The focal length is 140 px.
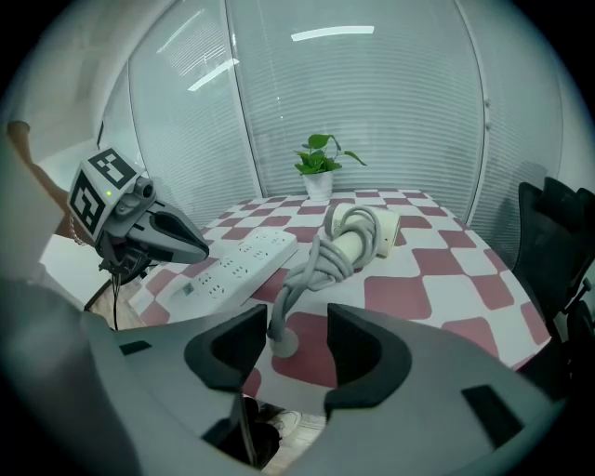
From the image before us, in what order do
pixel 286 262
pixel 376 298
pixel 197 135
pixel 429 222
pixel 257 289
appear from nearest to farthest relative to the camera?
pixel 376 298 < pixel 257 289 < pixel 286 262 < pixel 429 222 < pixel 197 135

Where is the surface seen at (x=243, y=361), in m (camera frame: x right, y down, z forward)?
(-0.032, 0.072, 0.061)

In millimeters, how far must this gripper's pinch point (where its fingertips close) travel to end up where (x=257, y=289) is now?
110

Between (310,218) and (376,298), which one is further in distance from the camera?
(310,218)

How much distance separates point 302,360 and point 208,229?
492 mm

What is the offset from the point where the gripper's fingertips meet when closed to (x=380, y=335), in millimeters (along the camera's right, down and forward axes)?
(42, -10, -59)

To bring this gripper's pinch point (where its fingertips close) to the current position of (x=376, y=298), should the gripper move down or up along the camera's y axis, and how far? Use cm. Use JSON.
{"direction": "down", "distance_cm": 2.8}

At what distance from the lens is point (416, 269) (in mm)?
179

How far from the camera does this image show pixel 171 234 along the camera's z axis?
0.482 feet

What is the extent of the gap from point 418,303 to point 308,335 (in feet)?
0.47

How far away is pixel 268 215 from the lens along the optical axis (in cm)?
45.5

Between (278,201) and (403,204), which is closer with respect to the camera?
(403,204)

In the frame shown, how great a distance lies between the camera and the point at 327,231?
0.876 feet

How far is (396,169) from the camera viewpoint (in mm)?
488

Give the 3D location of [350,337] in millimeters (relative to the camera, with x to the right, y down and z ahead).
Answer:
(27, 53, 62)

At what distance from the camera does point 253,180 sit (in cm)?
66.4

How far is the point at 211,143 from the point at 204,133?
8.1 centimetres

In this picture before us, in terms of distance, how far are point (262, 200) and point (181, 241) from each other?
0.50 m

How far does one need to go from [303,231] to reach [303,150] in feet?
1.40

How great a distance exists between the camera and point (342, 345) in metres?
0.07

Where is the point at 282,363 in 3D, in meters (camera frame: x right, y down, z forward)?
(-0.017, 0.130, 0.114)

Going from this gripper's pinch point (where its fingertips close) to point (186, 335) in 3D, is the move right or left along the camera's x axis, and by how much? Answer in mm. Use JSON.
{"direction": "left", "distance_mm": 42}

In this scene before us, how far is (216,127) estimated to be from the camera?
558 millimetres

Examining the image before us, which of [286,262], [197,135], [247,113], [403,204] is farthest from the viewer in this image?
[197,135]

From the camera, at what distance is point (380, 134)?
436mm

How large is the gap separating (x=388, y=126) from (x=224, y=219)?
2.411 feet

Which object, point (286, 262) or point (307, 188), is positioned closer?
point (286, 262)
